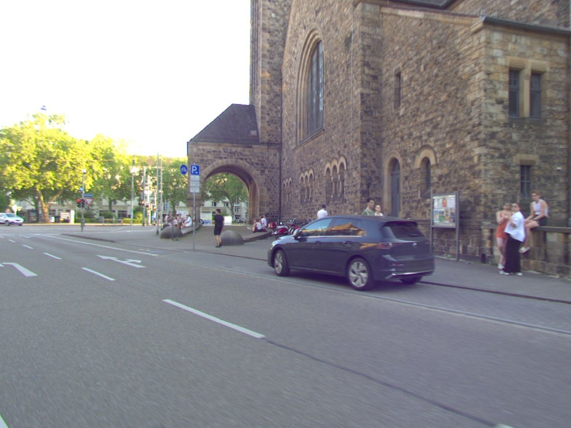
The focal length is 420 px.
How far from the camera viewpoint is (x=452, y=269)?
10.5 metres

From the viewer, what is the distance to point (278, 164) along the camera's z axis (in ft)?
110

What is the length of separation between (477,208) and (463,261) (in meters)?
1.58

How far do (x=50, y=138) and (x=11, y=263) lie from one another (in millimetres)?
73955

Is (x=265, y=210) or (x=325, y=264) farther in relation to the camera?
(x=265, y=210)

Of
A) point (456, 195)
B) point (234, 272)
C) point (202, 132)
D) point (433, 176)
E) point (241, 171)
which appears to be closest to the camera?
point (234, 272)

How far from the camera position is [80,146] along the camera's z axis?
256 feet

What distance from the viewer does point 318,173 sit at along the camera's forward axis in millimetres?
23659

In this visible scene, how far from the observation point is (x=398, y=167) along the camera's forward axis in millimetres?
17474

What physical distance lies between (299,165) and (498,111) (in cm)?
1699

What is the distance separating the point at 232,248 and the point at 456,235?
33.2ft

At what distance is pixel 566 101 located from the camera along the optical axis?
488 inches

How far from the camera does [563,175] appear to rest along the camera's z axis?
12421 mm

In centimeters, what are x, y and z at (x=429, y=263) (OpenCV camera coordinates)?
(283, 94, 817)

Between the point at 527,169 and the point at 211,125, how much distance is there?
85.1 ft

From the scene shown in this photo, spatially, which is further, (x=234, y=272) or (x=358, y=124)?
(x=358, y=124)

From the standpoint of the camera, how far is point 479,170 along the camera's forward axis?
11.9 meters

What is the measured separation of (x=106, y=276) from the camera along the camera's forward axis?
10616mm

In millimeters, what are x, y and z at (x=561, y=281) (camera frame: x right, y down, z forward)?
(5813, 1375, 8592)

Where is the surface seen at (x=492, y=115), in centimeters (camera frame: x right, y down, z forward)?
(598, -275, 1184)

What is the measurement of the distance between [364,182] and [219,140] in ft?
57.9

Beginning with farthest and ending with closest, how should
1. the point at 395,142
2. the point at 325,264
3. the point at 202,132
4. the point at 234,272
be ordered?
the point at 202,132 > the point at 395,142 > the point at 234,272 > the point at 325,264

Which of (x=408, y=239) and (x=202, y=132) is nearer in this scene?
(x=408, y=239)
